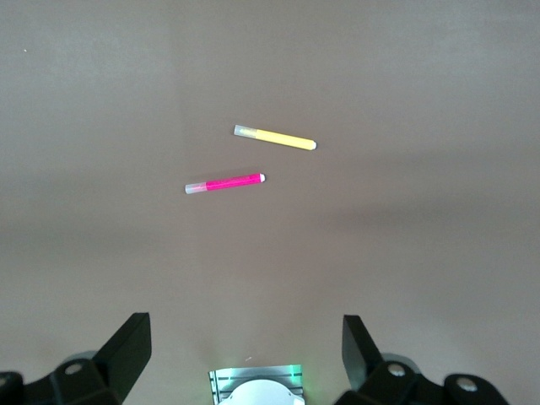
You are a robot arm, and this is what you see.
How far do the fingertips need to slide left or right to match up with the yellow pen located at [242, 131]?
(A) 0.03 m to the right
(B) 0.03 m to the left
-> (B)
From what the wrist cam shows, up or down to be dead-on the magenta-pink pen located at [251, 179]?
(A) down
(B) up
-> (B)
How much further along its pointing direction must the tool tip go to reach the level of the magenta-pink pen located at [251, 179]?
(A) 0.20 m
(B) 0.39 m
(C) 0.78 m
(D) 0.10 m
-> (B)
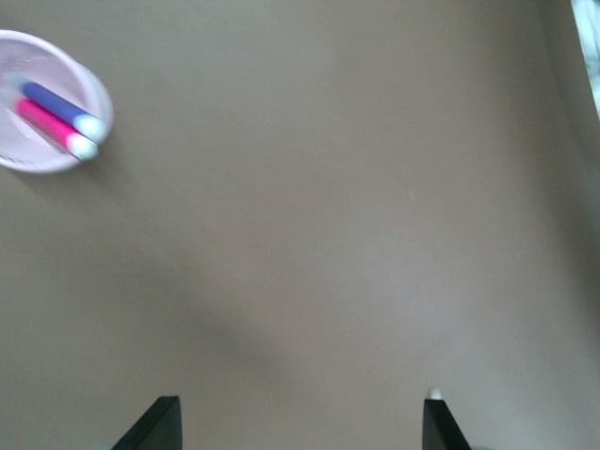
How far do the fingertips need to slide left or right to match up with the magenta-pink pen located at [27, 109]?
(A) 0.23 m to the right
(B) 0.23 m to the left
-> (B)
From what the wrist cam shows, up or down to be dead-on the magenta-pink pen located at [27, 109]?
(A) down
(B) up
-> (B)
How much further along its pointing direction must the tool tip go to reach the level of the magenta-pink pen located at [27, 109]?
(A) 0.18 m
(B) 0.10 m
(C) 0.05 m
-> (A)
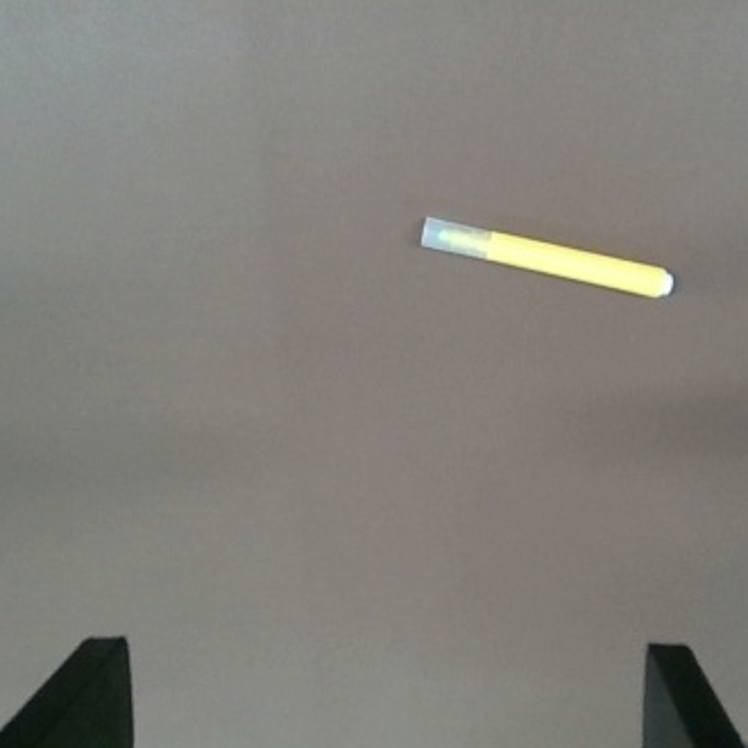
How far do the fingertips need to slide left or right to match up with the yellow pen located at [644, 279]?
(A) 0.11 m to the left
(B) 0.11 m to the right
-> (B)
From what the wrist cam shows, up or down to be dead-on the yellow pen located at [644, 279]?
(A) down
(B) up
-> (B)
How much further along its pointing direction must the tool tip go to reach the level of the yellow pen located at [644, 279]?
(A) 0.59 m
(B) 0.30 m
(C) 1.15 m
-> (B)
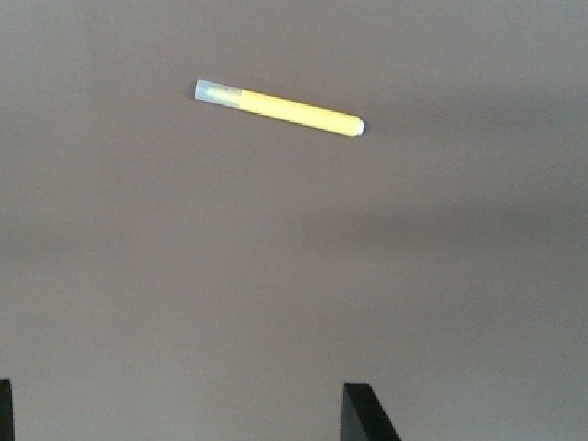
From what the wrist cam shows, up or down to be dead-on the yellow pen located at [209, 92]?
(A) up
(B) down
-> (A)
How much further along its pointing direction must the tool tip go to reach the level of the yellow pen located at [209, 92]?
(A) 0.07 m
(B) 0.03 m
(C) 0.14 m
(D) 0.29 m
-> (D)
